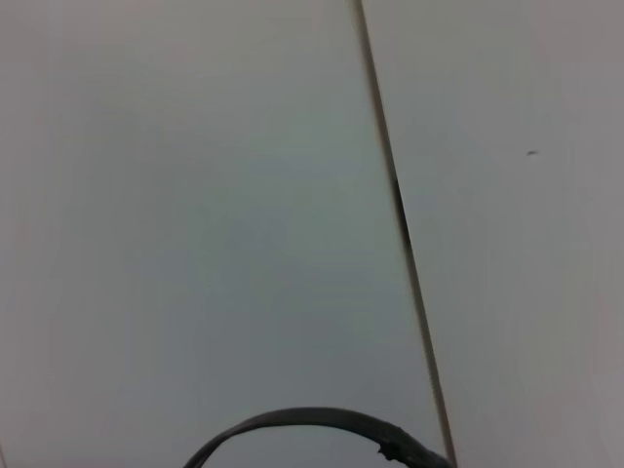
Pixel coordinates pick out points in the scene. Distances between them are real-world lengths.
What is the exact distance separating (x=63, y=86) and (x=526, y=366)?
36.7 cm

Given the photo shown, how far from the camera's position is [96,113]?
0.42 metres

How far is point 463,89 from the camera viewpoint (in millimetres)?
335

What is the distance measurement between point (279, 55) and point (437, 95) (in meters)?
0.10

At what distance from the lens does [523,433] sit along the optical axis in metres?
0.37

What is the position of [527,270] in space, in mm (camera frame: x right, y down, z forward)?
(121, 21, 344)

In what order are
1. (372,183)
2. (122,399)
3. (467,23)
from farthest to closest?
(122,399), (372,183), (467,23)

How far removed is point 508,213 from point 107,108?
11.05 inches

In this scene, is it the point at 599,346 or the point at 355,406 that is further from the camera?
the point at 355,406

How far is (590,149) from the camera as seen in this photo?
319mm

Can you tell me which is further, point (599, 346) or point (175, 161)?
point (175, 161)

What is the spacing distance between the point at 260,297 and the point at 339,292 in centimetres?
5.9

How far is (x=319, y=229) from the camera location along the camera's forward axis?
385 millimetres

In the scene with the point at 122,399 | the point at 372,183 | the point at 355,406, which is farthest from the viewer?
the point at 122,399

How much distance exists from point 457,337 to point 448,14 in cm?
19.1

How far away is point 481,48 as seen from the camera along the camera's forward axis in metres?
0.33

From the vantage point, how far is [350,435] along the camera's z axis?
0.41 meters

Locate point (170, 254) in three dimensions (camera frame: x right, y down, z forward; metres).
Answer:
(-0.107, 0.014, 0.428)

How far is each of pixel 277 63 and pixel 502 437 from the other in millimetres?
274

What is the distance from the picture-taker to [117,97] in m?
0.42

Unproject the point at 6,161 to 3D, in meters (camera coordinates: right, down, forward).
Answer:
(-0.241, -0.057, 0.461)

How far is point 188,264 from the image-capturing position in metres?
0.42

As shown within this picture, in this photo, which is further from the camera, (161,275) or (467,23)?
(161,275)
